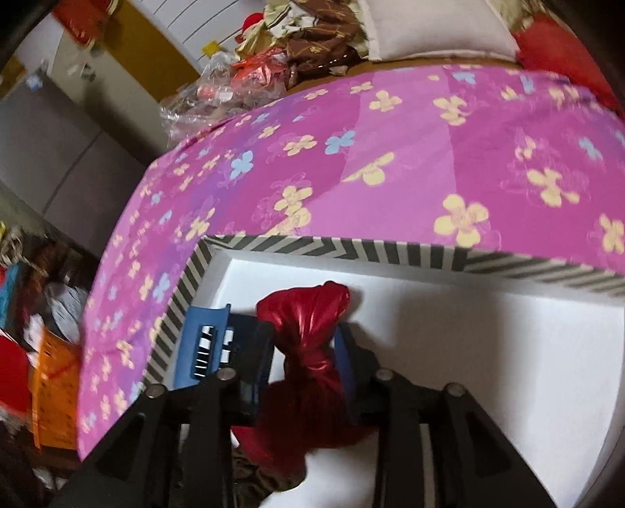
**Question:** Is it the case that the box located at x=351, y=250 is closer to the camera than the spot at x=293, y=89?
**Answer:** Yes

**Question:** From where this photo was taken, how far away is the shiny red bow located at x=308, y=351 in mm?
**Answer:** 109 mm

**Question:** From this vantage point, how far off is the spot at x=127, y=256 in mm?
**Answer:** 378 mm

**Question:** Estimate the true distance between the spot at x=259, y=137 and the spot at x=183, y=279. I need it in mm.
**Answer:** 256 mm

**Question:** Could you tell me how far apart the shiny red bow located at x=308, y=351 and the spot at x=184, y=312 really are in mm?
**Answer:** 112 mm

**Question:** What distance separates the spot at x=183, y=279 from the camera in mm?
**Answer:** 167 mm

